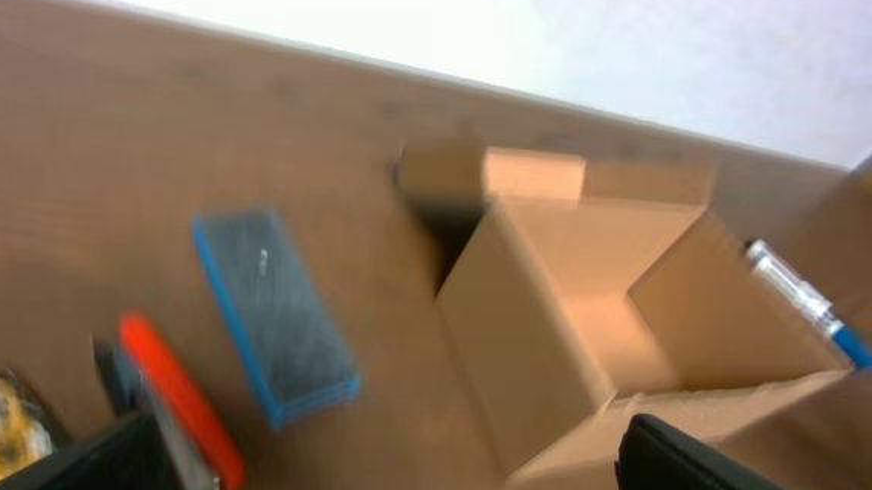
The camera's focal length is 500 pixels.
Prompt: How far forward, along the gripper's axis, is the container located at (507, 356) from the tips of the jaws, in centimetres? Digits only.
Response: 16.4

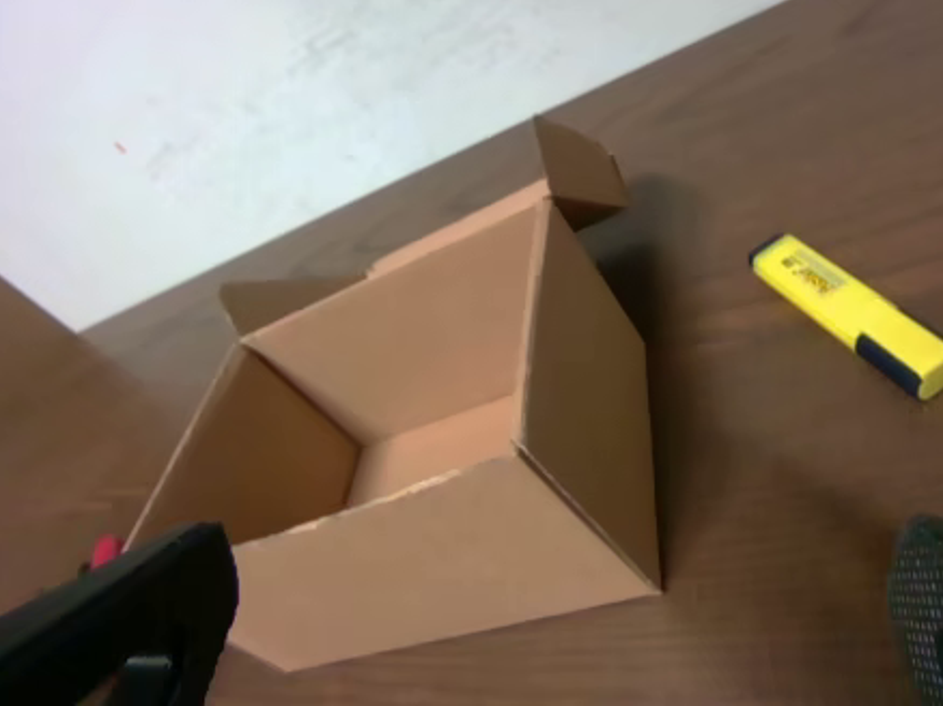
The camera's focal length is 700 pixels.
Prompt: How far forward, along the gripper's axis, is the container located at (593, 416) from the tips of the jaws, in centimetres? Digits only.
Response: 14.7

